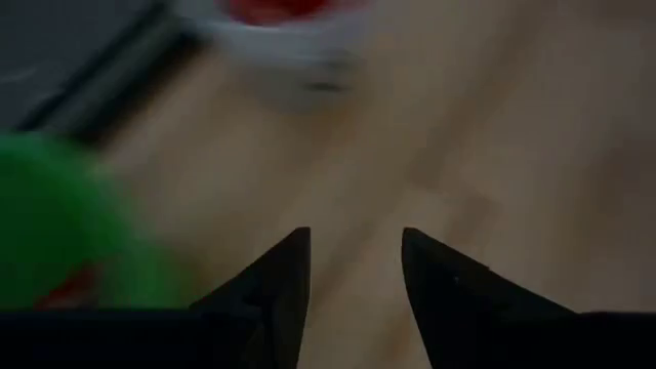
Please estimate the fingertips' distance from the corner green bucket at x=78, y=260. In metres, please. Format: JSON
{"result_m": 0.226}
